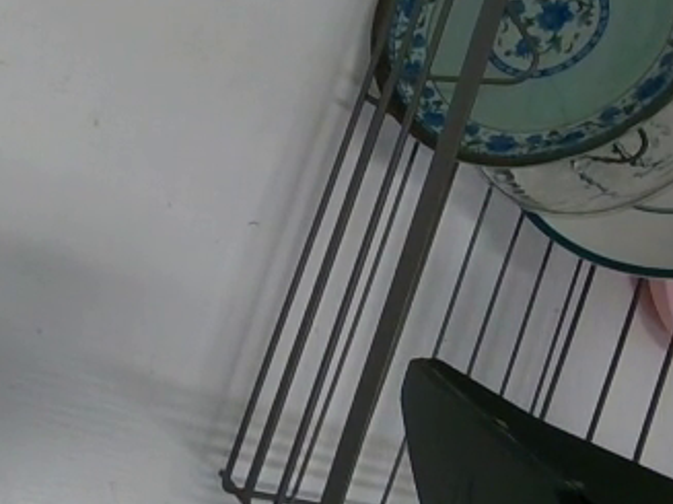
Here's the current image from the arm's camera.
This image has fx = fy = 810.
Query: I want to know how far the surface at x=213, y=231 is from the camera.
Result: The distance between the lens and the surface at x=213, y=231 is 366 millimetres.
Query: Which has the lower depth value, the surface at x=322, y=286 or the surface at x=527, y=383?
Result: Between the surface at x=322, y=286 and the surface at x=527, y=383, the one closer to the camera is the surface at x=322, y=286.
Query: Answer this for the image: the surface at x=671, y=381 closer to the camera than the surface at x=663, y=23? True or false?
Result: false
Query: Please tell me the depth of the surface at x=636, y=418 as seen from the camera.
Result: The camera sees the surface at x=636, y=418 at a depth of 598 millimetres.
